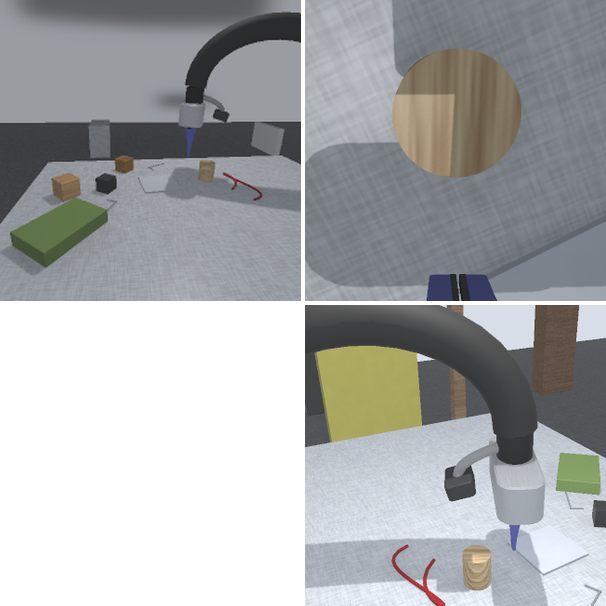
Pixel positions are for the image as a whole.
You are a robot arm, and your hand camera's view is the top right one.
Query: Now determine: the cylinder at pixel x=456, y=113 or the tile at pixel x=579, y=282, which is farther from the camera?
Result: tile
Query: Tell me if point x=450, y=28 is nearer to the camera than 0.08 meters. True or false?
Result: false
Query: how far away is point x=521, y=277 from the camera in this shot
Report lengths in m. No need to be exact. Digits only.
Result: 0.20
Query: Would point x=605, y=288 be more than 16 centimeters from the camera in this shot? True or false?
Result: true
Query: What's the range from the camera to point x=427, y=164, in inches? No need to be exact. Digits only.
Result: 5
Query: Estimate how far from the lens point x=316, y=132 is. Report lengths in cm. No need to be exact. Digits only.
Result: 17
